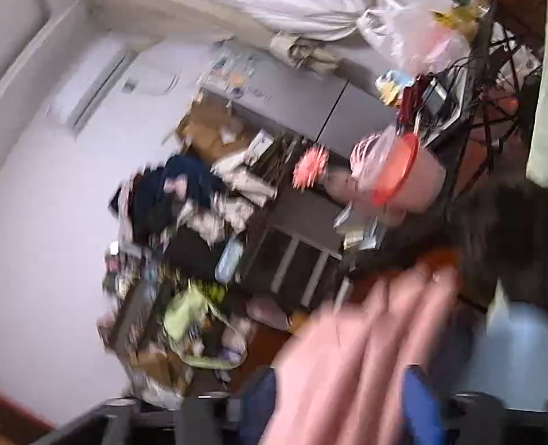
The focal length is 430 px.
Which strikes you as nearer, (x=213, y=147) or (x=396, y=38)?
(x=396, y=38)

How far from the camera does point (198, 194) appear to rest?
2.316 metres

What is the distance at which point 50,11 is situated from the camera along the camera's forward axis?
2.333 m

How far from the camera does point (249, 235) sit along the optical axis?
7.639 feet

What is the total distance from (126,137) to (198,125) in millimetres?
648

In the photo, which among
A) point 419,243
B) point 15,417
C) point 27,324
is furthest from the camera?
point 27,324

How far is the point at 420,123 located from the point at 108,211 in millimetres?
2277

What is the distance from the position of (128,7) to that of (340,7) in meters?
1.542

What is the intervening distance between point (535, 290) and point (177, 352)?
7.289 ft

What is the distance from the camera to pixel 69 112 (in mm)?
2658

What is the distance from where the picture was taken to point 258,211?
7.702 ft

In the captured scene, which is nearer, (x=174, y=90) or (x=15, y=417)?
(x=15, y=417)

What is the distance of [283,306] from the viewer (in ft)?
7.759

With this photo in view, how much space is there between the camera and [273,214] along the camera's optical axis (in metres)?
2.552

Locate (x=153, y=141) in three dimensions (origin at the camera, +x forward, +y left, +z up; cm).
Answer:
(284.5, 84.2, 56.5)

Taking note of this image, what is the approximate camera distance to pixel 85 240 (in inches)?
103.22

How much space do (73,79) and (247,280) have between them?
1.941m

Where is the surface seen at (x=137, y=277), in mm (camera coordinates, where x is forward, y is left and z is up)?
(2526, 850, -320)

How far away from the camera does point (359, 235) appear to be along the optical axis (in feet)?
3.591

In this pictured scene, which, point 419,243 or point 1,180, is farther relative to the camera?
point 1,180

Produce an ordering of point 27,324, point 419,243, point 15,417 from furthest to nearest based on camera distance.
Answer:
point 27,324 > point 15,417 > point 419,243

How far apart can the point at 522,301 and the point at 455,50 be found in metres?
0.846

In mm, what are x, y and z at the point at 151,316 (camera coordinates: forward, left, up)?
(2424, 742, -535)
